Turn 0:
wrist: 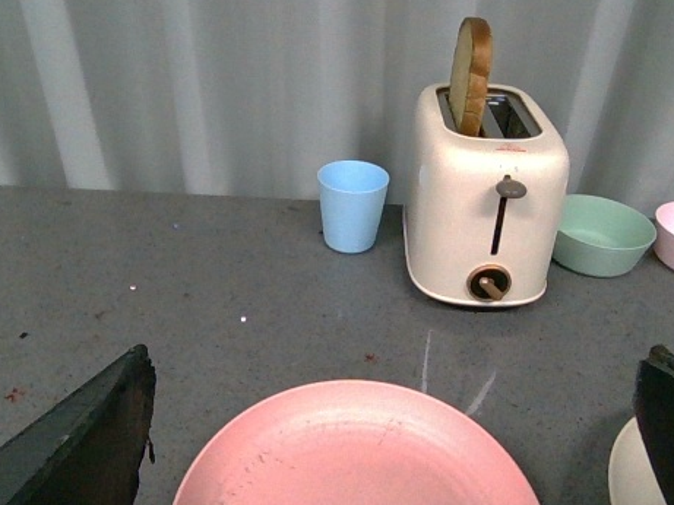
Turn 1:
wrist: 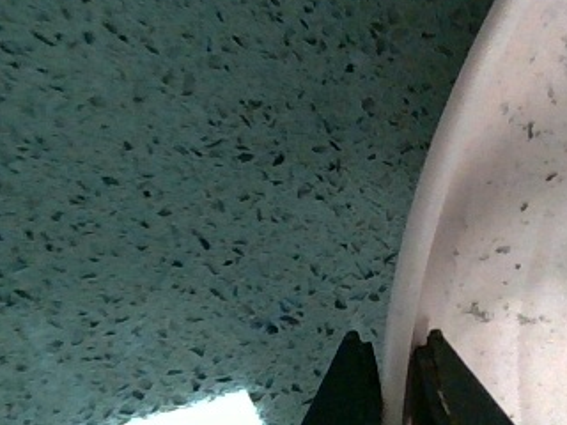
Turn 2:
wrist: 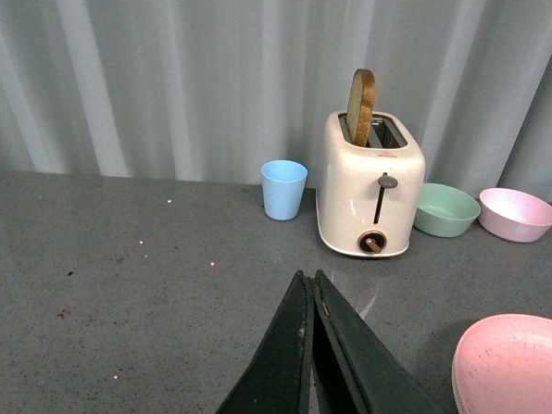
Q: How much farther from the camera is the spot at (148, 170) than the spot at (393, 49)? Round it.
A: About 14 centimeters.
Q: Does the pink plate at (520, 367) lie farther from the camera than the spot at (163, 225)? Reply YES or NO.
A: NO
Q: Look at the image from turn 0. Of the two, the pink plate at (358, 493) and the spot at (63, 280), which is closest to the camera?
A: The pink plate at (358, 493) is in front.
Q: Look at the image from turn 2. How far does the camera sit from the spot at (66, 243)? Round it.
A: Maybe 57 centimeters.
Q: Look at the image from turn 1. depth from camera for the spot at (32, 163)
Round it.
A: Approximately 13 centimeters.
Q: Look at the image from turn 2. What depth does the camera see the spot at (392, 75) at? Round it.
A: Looks like 64 centimeters.
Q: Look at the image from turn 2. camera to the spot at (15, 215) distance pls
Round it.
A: It's 63 centimeters away.
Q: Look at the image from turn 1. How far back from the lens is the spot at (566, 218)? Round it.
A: 11 centimeters, roughly.
